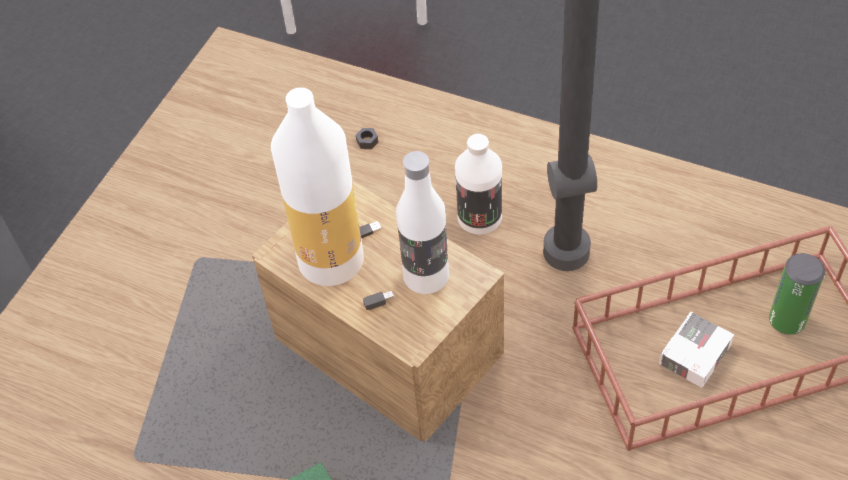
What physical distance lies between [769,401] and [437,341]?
0.487 m

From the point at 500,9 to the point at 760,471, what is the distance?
214.2 cm

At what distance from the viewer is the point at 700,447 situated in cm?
163.6

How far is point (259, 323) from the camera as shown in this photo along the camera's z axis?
70.53 inches

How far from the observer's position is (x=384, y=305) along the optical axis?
1559 millimetres

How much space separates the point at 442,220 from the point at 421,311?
145 mm

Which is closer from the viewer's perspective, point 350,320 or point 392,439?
point 350,320

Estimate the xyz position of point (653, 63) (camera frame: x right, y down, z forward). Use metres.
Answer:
(0.635, -0.488, 3.344)

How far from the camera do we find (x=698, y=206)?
1879mm

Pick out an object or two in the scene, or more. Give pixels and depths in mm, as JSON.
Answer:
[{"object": "nut", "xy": [366, 134], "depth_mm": 1993}]

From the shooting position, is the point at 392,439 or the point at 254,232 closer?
the point at 392,439

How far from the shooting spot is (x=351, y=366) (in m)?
1.643

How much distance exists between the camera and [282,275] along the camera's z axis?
5.235ft

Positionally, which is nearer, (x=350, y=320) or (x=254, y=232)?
(x=350, y=320)

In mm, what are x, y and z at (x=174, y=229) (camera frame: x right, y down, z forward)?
(-393, -17, 1906)

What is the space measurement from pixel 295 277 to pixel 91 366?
0.383 m

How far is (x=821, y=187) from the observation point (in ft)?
10.031

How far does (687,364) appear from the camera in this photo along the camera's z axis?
168.0 cm
